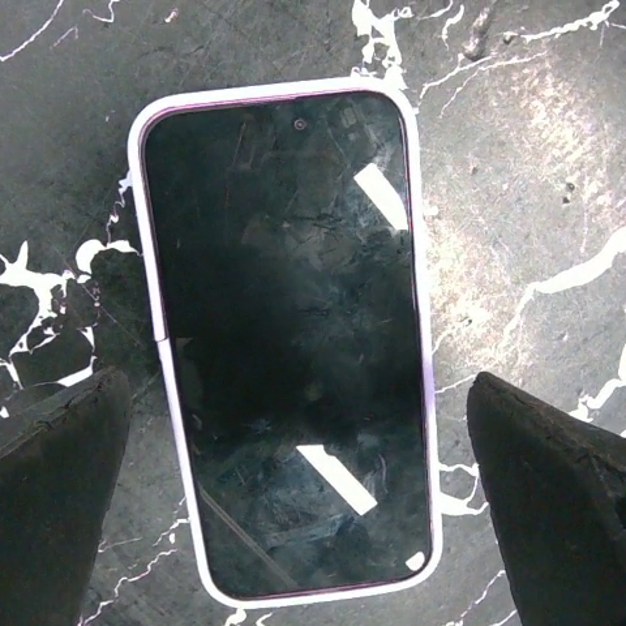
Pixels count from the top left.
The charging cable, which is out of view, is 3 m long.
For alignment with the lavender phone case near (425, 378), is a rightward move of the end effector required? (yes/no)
Yes
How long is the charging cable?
3 m
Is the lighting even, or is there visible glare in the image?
There is visible glare
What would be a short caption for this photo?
Smartphone on dark marble between gripper fingers
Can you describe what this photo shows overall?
A smartphone with a dark screen and a pale lavender-white edge lies face up on a dark, marble-patterned surface with white veins. Two dark gripper fingers reach in from the lower left and lower right. Bright reflections show on the phone's glass.
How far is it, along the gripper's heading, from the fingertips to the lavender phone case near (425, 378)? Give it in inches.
0.3
